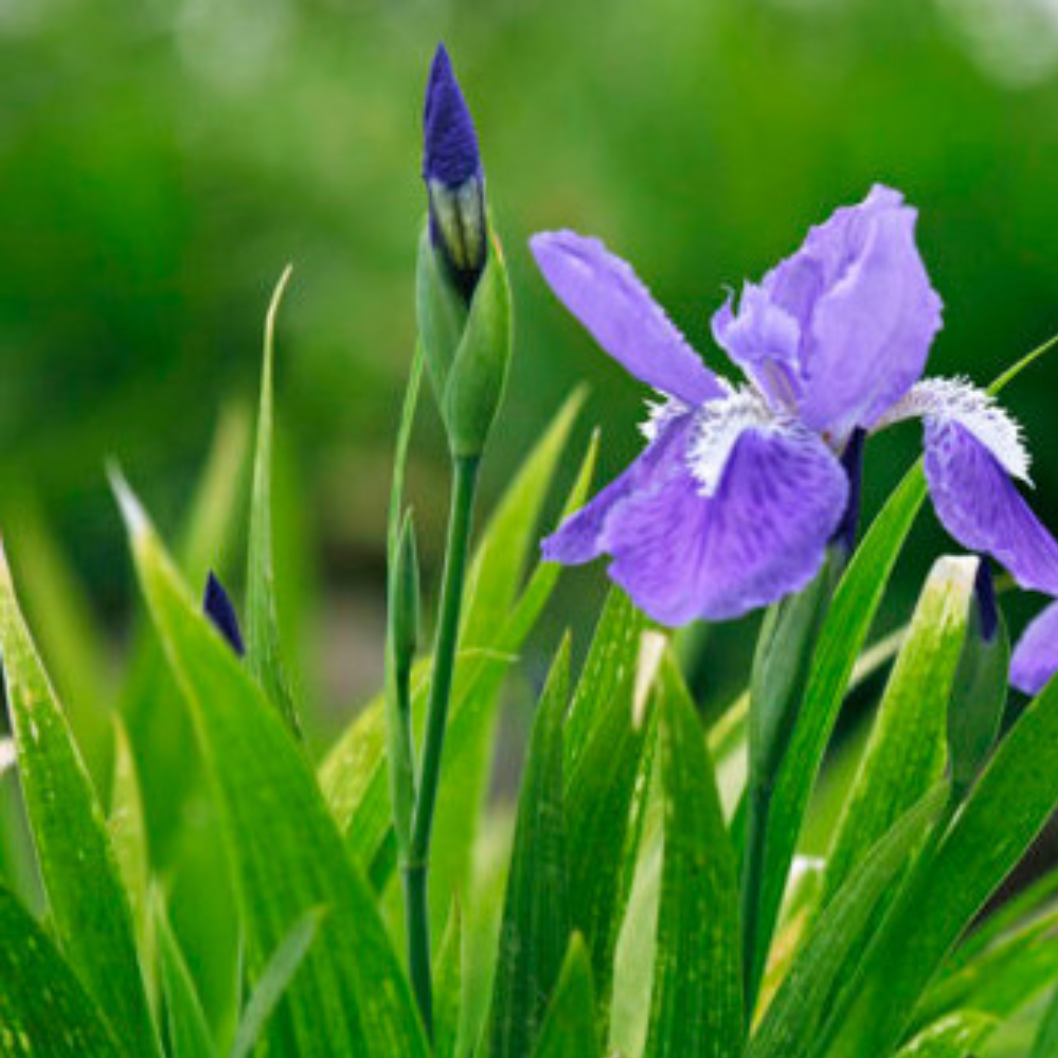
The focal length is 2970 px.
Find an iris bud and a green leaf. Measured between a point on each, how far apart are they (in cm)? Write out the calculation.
Iris bud: at (462, 274), depth ≈ 43.3 cm
Green leaf: at (1015, 805), depth ≈ 44.7 cm
Difference across the image ≈ 11.3 cm
Depth difference = 44.7 - 43.3 = 1.4 cm
Distance = √(difference across the image² + depth difference²) = √(11.3² + 1.4²) = 11.4 cm
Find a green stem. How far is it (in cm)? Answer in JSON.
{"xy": [433, 735], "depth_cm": 43.2}
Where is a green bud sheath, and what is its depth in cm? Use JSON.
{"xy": [465, 344], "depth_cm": 43.2}
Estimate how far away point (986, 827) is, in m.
0.448
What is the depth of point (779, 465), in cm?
41.1
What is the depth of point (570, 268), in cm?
42.1
